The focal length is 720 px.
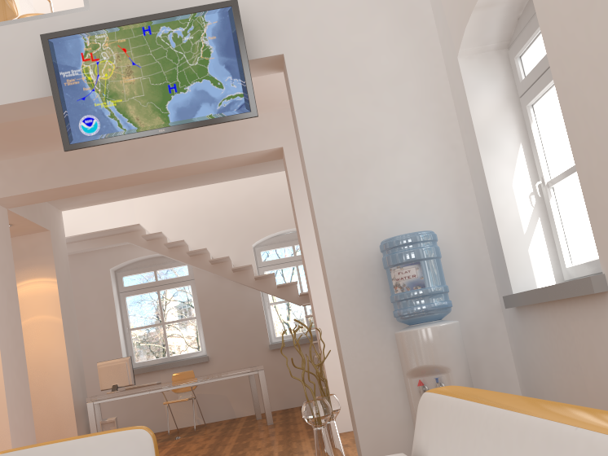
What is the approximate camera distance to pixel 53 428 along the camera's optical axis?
9044 millimetres

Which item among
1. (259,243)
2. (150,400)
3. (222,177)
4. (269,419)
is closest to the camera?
(269,419)

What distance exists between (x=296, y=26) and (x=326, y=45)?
0.26 metres

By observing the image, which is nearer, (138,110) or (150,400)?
(138,110)

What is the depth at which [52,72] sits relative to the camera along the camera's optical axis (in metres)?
4.94

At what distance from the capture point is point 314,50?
17.2ft

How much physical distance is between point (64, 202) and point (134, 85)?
5.22 m

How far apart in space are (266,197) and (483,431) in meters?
9.56

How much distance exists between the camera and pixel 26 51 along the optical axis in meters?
5.18

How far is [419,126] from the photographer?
5173mm

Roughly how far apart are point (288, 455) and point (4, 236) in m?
3.92

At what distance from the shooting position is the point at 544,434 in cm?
172

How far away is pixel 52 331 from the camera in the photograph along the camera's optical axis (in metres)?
9.24

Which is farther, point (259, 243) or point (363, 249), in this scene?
point (259, 243)

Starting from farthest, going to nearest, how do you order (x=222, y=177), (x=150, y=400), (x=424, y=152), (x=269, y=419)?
(x=150, y=400) → (x=222, y=177) → (x=269, y=419) → (x=424, y=152)

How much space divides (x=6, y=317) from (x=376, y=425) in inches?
172

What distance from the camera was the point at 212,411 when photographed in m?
11.0

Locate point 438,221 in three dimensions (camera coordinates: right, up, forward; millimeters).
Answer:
(925, 48, 5064)

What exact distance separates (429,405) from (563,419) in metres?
1.20

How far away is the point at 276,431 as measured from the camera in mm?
8240

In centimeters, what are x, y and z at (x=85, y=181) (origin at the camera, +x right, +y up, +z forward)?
(-230, 50, 752)

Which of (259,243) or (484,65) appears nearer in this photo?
(484,65)

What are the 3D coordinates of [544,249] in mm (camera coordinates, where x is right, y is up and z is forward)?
(1540, -139, 4742)
